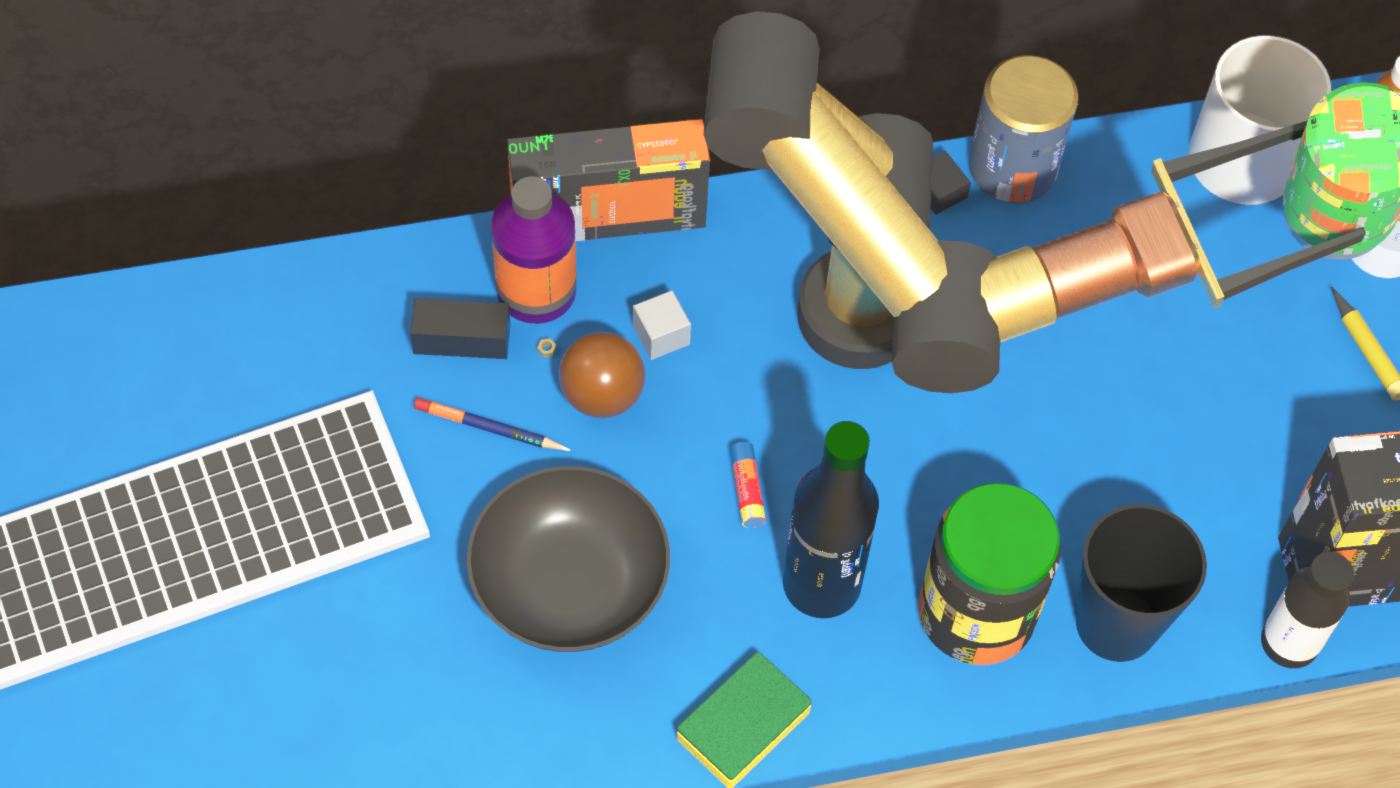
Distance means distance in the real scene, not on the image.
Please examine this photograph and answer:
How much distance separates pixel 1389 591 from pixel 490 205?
1113 millimetres

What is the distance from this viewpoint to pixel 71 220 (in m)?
2.51

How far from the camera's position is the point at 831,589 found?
1834mm

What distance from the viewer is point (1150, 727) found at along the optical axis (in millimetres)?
2532

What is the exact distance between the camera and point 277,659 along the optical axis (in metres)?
1.85

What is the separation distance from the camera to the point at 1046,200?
2065 mm

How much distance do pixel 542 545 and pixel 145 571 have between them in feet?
0.97

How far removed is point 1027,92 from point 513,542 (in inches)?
21.16

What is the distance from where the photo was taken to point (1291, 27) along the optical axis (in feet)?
8.72

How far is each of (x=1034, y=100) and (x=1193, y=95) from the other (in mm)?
811

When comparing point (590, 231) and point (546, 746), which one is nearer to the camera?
point (546, 746)

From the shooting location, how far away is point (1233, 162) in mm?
2026

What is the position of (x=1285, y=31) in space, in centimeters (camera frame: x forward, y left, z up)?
(266.1, -62.0, 38.4)

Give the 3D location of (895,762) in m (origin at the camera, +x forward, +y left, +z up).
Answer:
(1.836, -0.143, -0.269)

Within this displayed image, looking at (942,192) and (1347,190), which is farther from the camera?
(942,192)

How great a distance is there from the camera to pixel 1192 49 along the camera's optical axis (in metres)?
2.65

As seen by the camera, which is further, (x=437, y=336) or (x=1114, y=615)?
(x=437, y=336)
